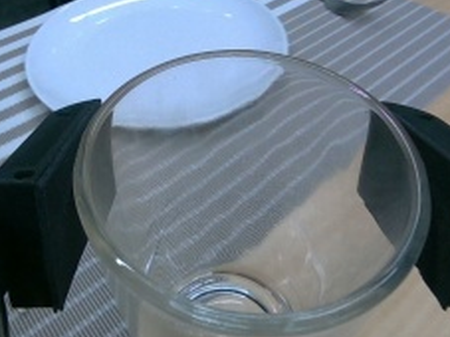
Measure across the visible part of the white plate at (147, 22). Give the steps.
Physical size ~ 19.6 cm
Opposite edges: (27, 62), (259, 3)
Apparent size = sqrt((259 - 27)**2 + (62 - 3)**2) = 239 px
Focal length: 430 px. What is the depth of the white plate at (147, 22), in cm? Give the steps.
Depth = focal length * physical size / apparent size = 430 * 19.6 / 239 = 35.3 cm
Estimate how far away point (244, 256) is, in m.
0.159
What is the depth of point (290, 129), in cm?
11.3
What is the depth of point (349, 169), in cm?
9.9
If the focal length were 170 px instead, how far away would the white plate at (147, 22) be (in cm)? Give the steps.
Depth = focal length * physical size / apparent size = 170 * 19.6 / 239 = 13.9 cm
